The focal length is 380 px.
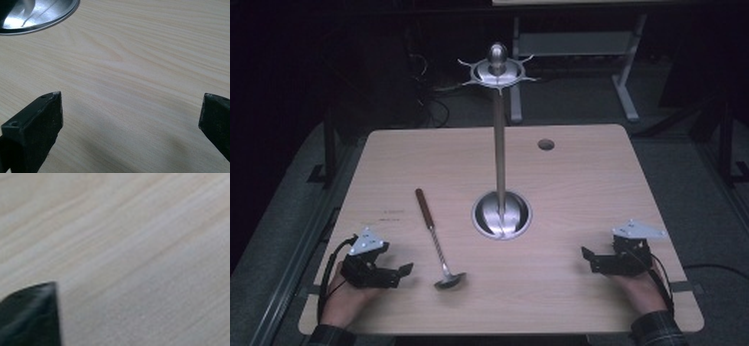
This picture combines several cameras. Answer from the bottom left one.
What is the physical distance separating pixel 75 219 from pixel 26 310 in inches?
2.93

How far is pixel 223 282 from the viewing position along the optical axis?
129mm

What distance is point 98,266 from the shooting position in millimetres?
138

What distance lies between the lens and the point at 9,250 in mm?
145

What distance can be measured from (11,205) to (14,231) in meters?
0.01

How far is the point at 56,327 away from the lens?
90 millimetres

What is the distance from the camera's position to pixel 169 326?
12.3 centimetres

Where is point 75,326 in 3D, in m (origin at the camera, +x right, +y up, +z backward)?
(-0.012, -0.022, -0.127)

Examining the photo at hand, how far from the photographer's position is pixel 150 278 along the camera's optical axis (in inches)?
5.22

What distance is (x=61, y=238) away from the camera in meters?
0.15

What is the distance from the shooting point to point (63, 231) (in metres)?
0.15

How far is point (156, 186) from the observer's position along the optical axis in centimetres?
15.5

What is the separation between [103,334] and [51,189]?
0.07 m

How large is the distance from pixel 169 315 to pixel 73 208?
5.8 centimetres

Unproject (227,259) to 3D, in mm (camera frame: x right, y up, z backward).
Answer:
(41, 0, -133)

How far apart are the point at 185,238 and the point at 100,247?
32 millimetres

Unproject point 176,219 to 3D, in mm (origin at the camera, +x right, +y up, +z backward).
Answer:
(24, 15, -145)
